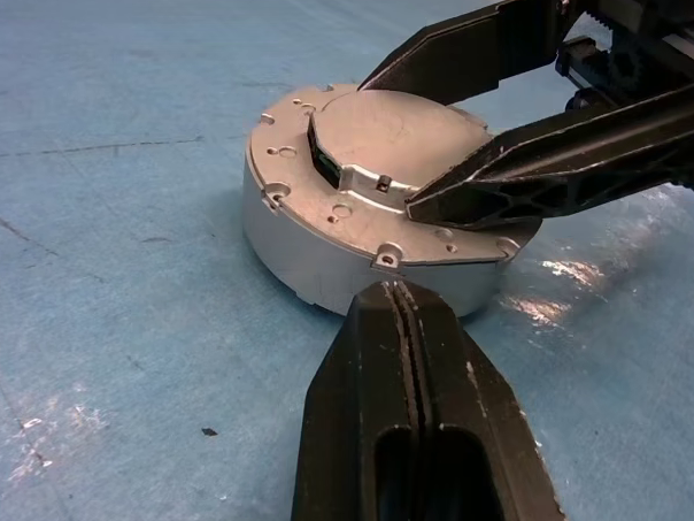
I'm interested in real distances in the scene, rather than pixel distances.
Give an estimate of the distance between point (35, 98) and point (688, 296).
It comes to 280 millimeters.
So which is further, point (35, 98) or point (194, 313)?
The more distant is point (35, 98).
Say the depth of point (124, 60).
Looks like 219 millimeters.
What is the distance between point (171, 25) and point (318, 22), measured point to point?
111 millimeters or so.
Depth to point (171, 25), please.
264 millimeters from the camera.
